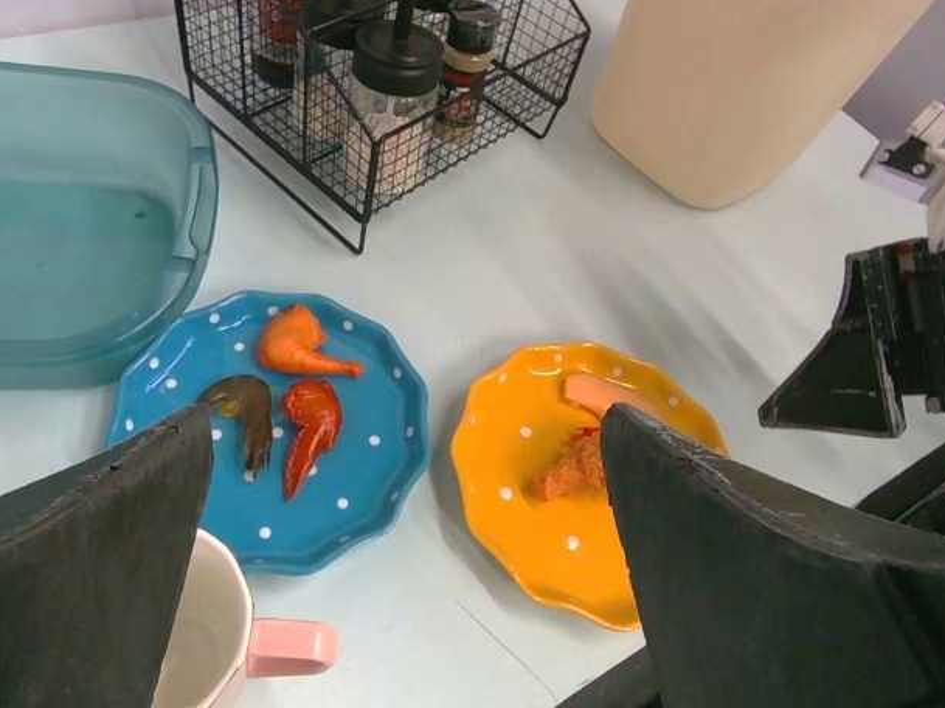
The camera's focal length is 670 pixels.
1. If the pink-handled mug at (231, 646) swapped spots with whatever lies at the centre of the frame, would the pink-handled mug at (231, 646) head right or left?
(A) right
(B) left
A
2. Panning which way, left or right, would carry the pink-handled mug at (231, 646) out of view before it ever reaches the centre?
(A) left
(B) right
B
